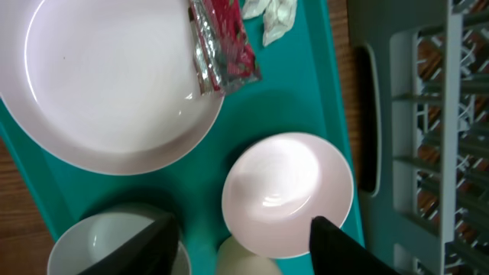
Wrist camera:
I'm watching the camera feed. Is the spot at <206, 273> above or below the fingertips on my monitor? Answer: In the picture, the spot at <206, 273> is below the fingertips.
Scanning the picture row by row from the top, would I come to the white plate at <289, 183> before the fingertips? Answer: Yes.
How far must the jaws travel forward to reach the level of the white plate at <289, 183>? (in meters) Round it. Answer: Looks like 0.15m.
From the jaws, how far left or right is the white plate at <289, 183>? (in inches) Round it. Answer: Best guess: 2in to the right.
